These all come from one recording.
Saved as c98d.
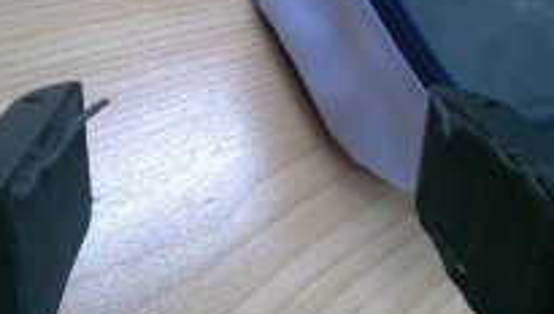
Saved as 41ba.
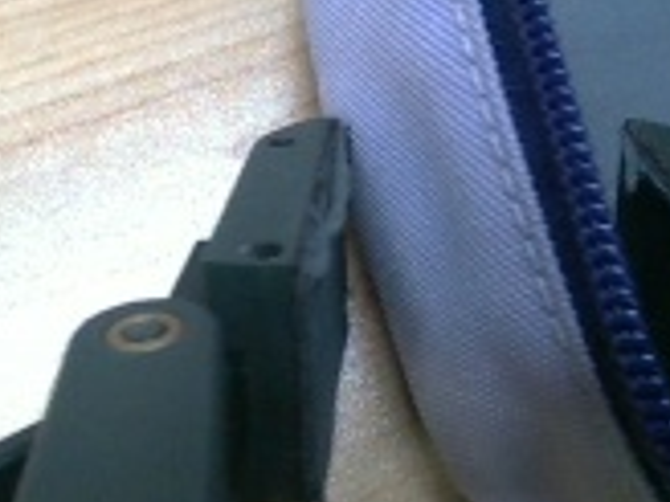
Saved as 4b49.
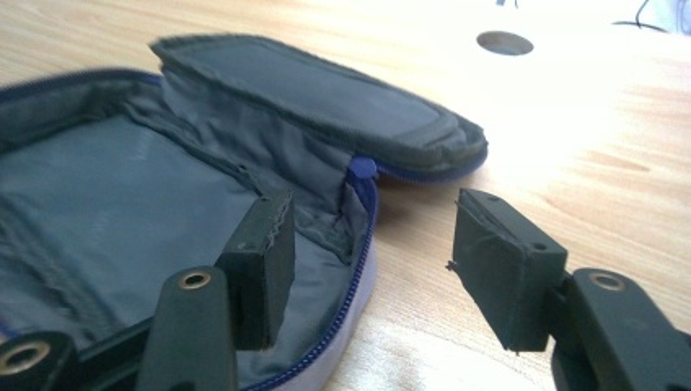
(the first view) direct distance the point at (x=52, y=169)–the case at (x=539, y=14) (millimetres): 230
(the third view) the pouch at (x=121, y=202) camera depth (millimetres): 182
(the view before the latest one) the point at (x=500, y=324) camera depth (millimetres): 73
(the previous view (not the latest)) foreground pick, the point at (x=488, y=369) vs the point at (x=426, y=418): point at (x=488, y=369)
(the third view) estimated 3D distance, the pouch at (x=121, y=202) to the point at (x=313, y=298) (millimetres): 115
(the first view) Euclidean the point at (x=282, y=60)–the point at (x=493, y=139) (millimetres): 109
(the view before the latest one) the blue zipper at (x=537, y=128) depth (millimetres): 66
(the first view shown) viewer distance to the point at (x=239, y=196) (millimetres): 162
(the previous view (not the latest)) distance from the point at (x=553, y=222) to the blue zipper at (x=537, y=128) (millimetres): 7
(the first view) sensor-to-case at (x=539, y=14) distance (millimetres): 253
